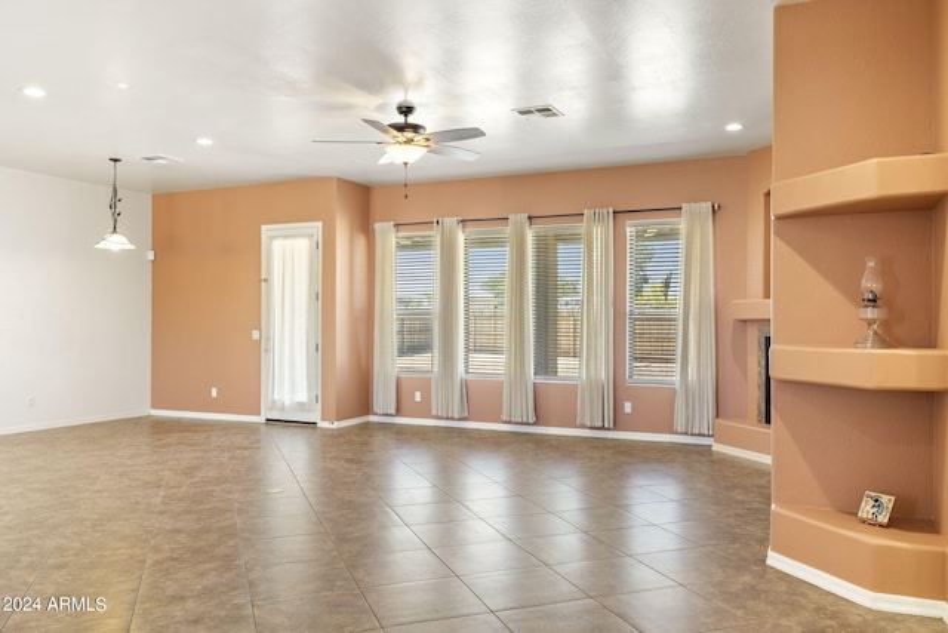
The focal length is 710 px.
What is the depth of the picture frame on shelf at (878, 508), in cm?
351.0
